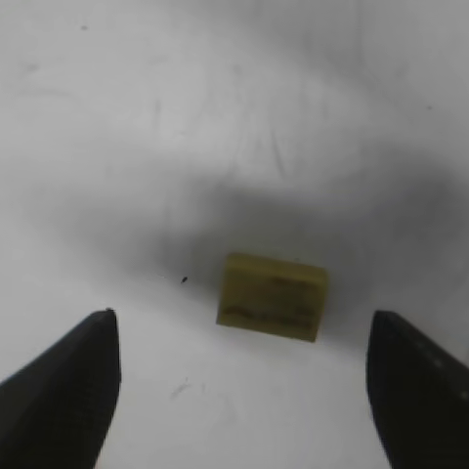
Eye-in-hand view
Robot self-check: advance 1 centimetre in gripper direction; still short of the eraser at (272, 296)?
Yes
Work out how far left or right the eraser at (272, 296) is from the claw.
Right by 1.0 centimetres
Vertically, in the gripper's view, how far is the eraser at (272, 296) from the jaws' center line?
Up by 0.2 centimetres
